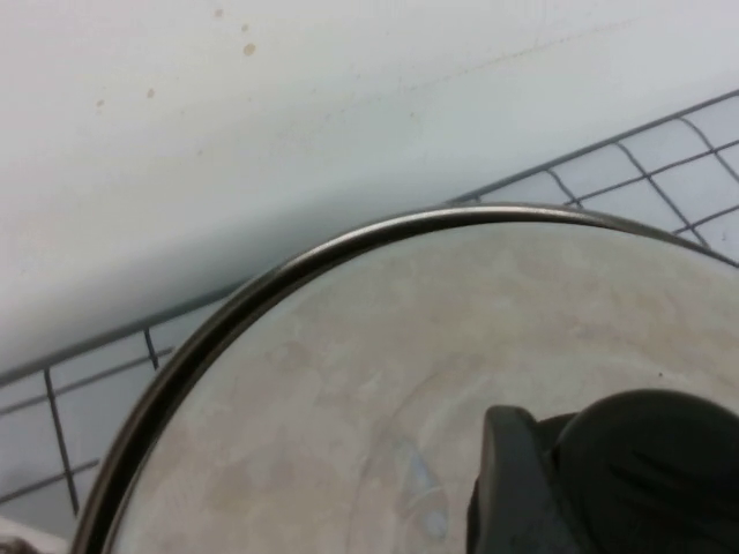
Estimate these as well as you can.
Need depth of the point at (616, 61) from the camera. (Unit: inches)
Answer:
The depth is 16.1 in.
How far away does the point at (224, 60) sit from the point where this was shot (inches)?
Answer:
I'd estimate 11.7 in.
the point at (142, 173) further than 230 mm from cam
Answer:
Yep.
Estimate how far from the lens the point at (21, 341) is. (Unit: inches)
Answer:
14.0 in or so.
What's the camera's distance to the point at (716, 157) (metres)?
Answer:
Approximately 0.450 m.
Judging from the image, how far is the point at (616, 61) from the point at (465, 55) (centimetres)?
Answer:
Estimated: 11.1 cm.
